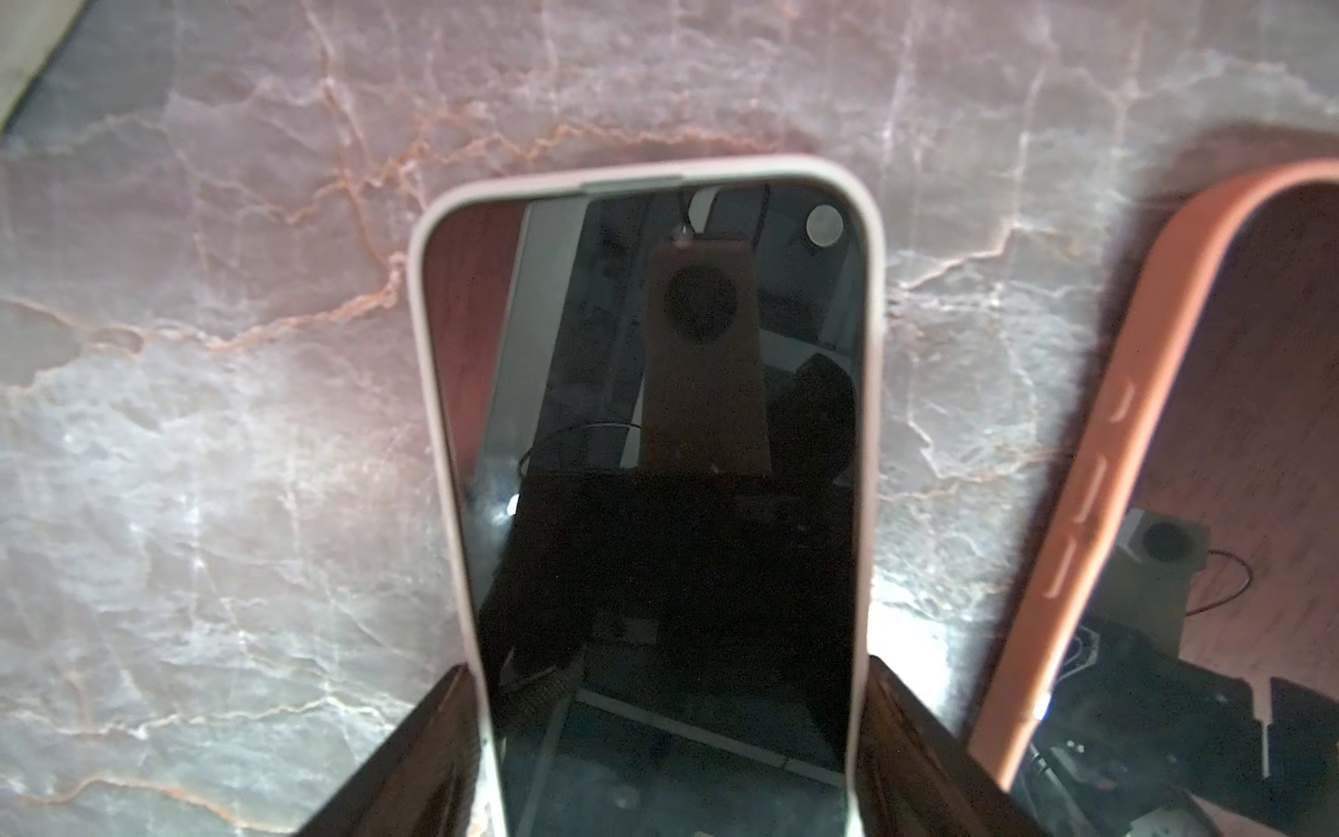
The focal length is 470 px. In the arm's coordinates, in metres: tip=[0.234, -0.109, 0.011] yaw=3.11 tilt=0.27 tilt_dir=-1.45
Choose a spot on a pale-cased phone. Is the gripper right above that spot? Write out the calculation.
Pale-cased phone: at (651, 433)
Going straight down, the gripper lands at: (665, 680)
Gap right in the picture ≈ -0.003 m
Gap up in the picture ≈ 0.049 m
Picture right, in the arm's axes = (cos(yaw), sin(yaw)) = (cos(3.11), sin(3.11)) = (-1.000, 0.032)
Picture up, in the arm's axes = (-sin(yaw), cos(yaw)) = (-0.032, -1.000)
Move = gap right × picture right + gap up × picture up = -0.003 × (-1.000, 0.032) + 0.049 × (-0.032, -1.000) = (0.001, -0.049) m
Target = tip + move = (0.234, -0.109) + (0.001, -0.049) = (0.235, -0.158) m
Distance to move = √(0.001² + (-0.049)²) = 0.049 m
Lined up (within 0.02 m)? 0.049 ≥ 0.02, so no
